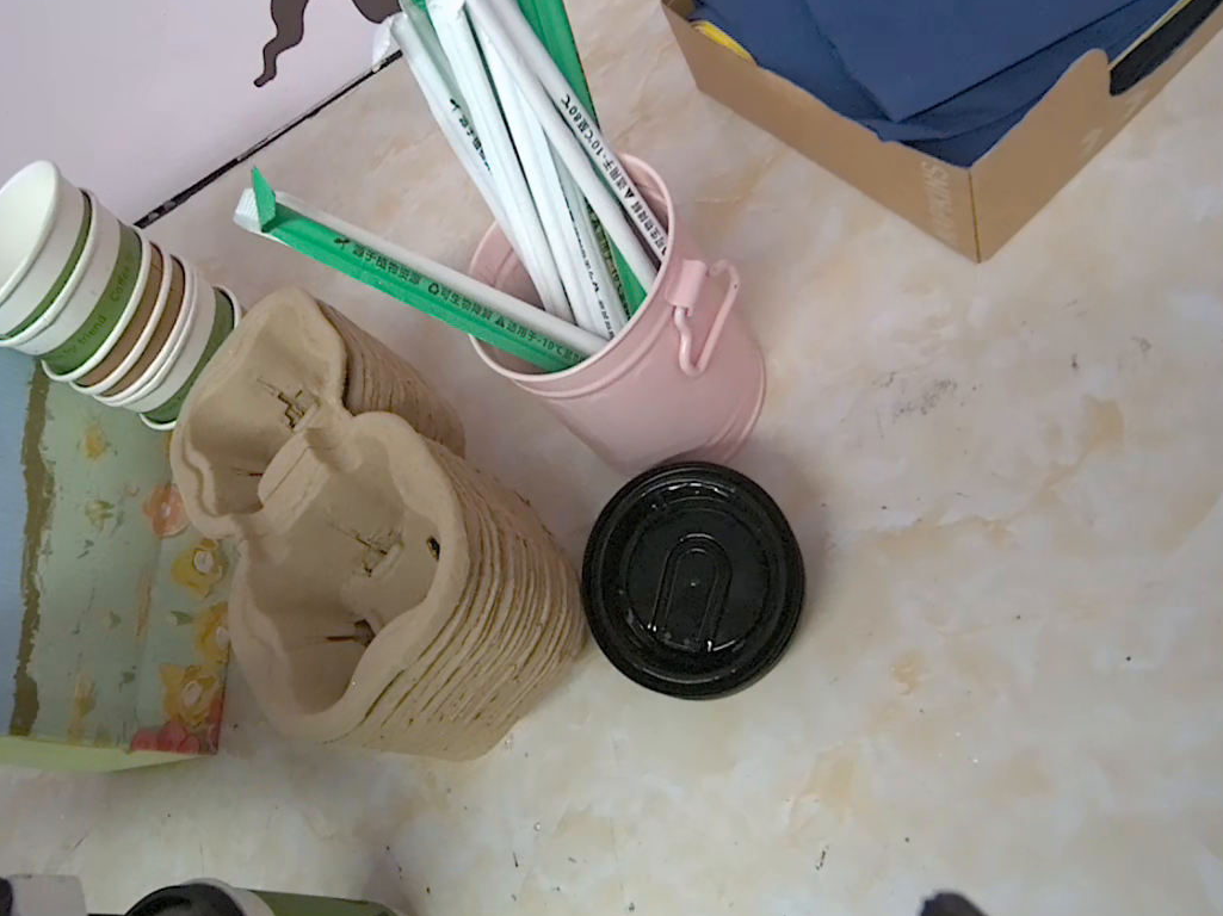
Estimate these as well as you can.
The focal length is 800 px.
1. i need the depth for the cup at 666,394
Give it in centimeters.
32.0 cm
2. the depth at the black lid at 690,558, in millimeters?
342 mm
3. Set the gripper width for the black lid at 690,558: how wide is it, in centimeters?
8.9 cm
